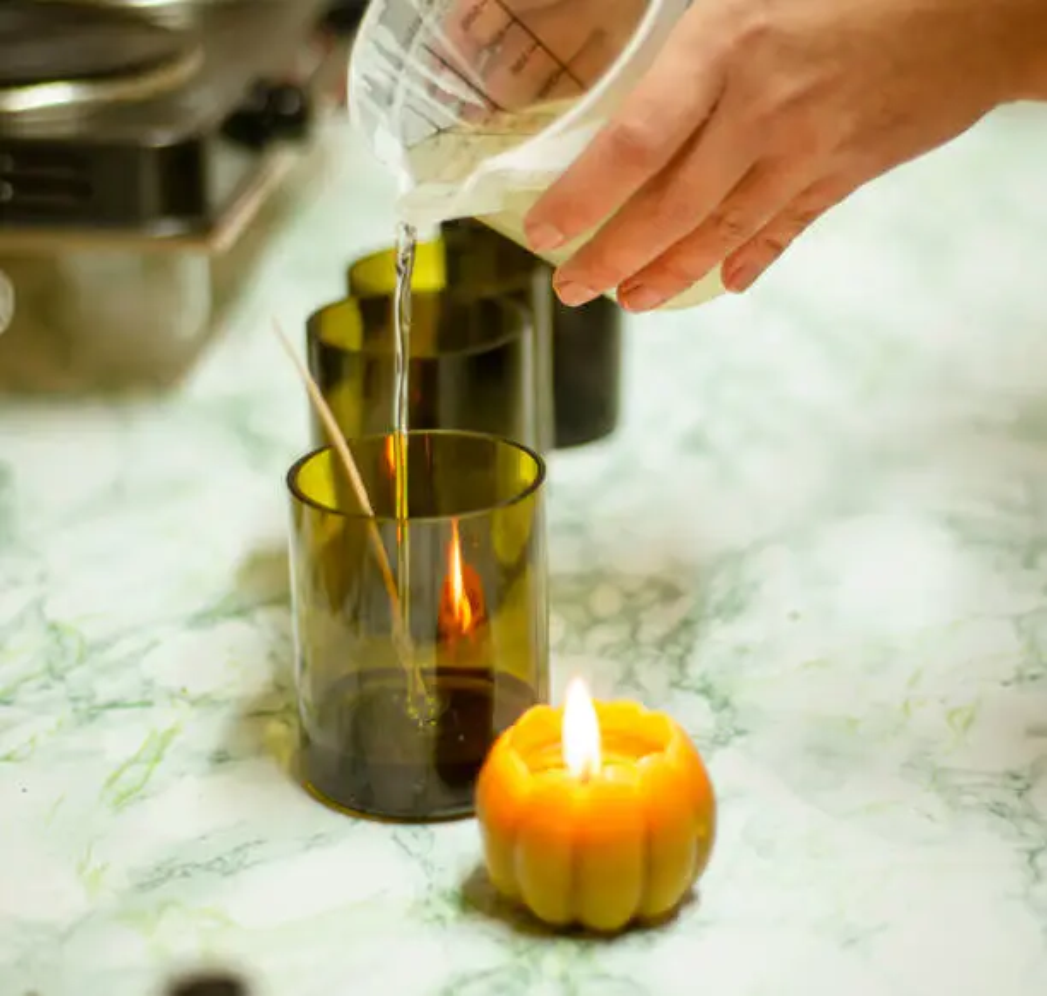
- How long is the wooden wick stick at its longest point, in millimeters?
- about 119 mm
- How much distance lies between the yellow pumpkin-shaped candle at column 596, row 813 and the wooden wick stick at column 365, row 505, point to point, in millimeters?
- about 141 mm
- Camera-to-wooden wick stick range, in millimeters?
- about 775 mm
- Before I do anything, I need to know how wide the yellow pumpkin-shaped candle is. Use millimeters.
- about 65 mm
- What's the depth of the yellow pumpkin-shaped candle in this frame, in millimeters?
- about 681 mm
